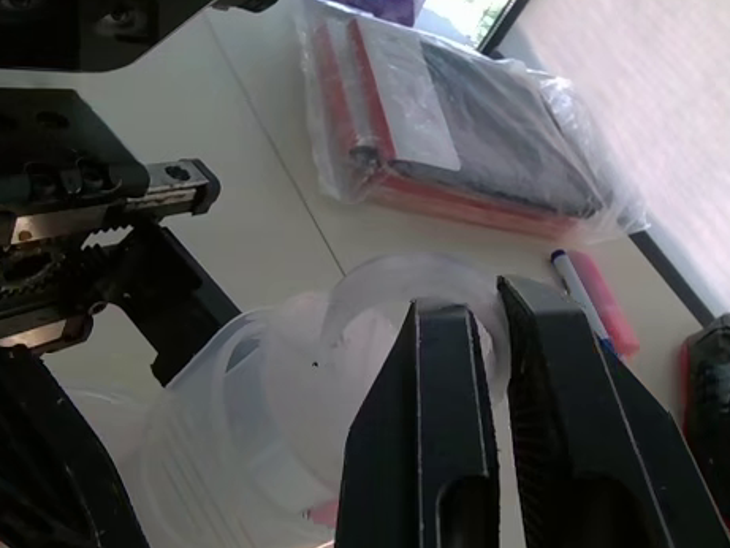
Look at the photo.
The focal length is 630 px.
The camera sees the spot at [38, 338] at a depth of 15.7 cm.
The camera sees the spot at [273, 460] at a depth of 12.0 cm.
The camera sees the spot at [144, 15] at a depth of 11.3 cm.
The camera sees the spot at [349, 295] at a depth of 10.7 cm.
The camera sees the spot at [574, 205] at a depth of 53.7 cm.
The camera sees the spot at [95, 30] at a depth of 11.2 cm.
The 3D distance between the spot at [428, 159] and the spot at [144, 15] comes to 35.5 cm.
